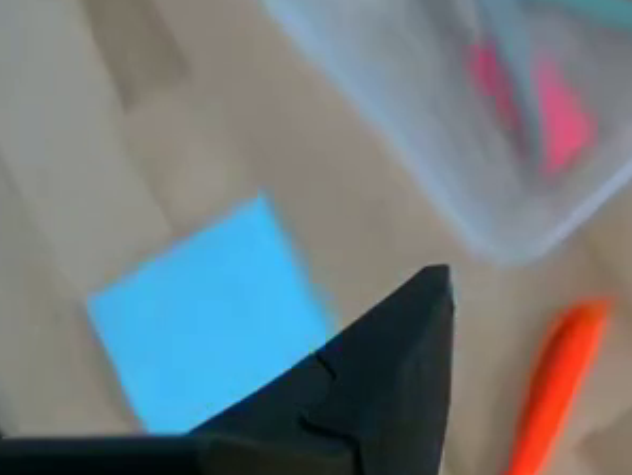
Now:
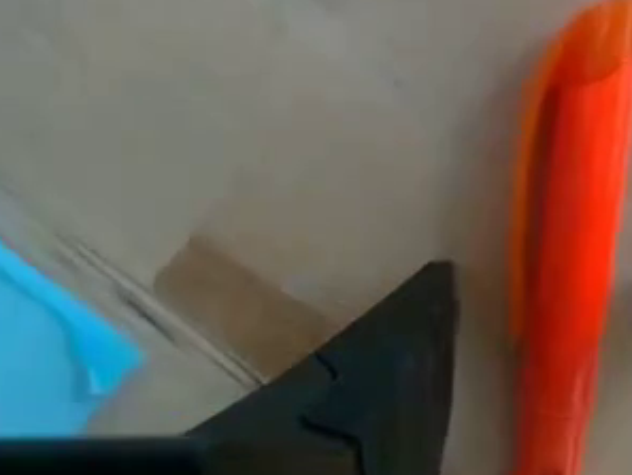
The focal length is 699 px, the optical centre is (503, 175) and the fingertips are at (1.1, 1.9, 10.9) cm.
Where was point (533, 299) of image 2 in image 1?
[521, 433]
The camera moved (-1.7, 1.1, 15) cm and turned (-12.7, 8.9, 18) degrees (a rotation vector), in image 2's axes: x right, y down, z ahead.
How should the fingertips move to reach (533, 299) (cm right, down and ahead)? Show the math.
Match in image 1: (521, 433)
Lens distortion: small
Without the rotation = (521, 433) rotated by (12.7, -8.9, -18) degrees = (467, 269)
Parallax in x = 467 - 533 = -66 px
Pixels from centre = 467 - 503 = -36 px
Depth = (focal length · move right - pixels from centre · move ahead) / parallax = (699 · (-1.7) - (-36) · 15) / (-66) = (-1188.3 - (-540)) / (-66) = -648.3 / (-66) = 9.8 cm
Right of the camera = (x - centre x) · depth / focal length = (533 - 503) · 9.8 / 699 = 0.4 cm
Down from the camera = (y - centre y) · depth / focal length = (299 - 175) · 9.8 / 699 = 1.7 cm
Offset = (right, down, depth) - fingertips = (0.4, 1.7, 9.8) - (1.1, 1.9, 10.9) = (-0.7, -0.2, -1.1) cm
Is that point where the fingertips would close? yes
